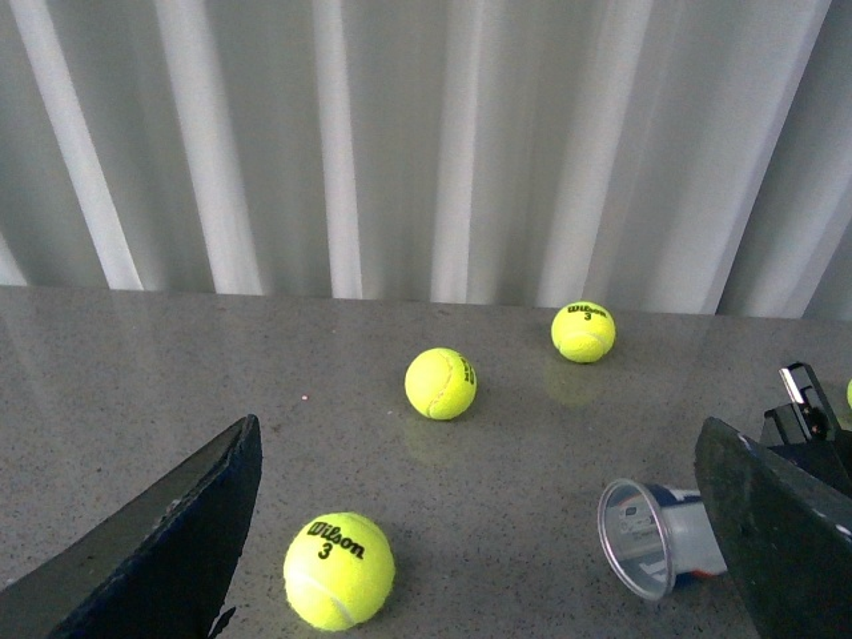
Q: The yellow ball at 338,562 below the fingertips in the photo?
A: Yes.
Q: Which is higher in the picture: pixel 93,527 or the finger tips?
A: In the picture, the finger tips appear higher than pixel 93,527.
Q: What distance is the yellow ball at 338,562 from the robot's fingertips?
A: About 24.7 cm straight-line.
